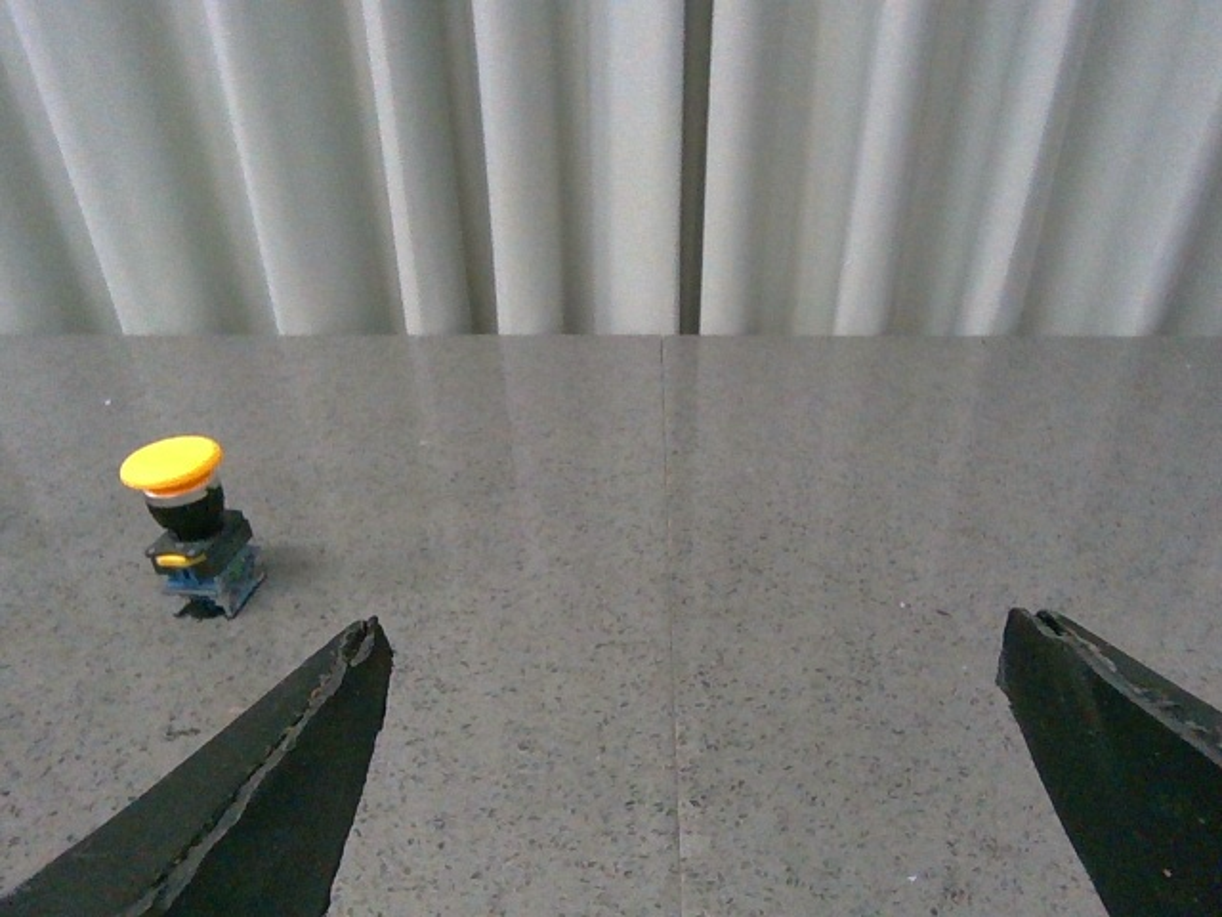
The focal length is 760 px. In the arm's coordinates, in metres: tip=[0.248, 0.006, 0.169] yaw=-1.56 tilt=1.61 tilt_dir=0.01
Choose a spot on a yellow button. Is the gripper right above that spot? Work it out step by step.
Yellow button: at (176, 463)
Where the gripper would land: below the image
Error right in the image ~ -0.196 m
Error up in the image ~ 0.206 m
Image right, in the arm's axes = (cos(yaw), sin(yaw)) = (cos(-1.56), sin(-1.56)) = (0.011, -1.000)
Image up, in the arm's axes = (-sin(yaw), cos(yaw)) = (1.000, 0.011)
Move = error right * image right + error up * image up = -0.196 * (0.011, -1.000) + 0.206 * (1.000, 0.011) = (0.204, 0.198) m
Target = tip + move = (0.248, 0.006) + (0.204, 0.198) = (0.452, 0.204) m
Distance to move = sqrt(0.204**2 + 0.198**2) = 0.284 m
Lined up (within 0.02 m)? 0.284 >= 0.02, so no
